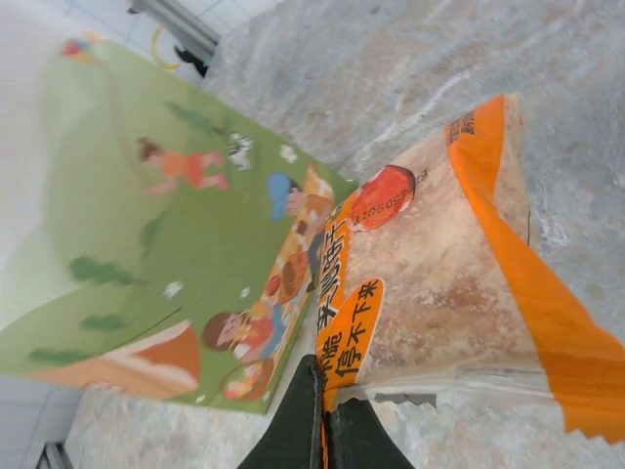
[request] what's the real distance pixel [254, 194] to pixel [366, 99]
Answer in centimeters.
[reply] 17.9 cm
[request] Tell me the distance from the viewpoint to pixel [395, 179]. Answer in centimeters.
[reply] 10.6 cm
[request] How far does the camera sit from pixel [254, 194]? Answer in centimeters.
[reply] 23.1 cm
[request] For this image, is the camera closer to pixel [410, 345] or not, when compared with pixel [366, 99]? Write 1 for yes and 0 for no.
[reply] 1
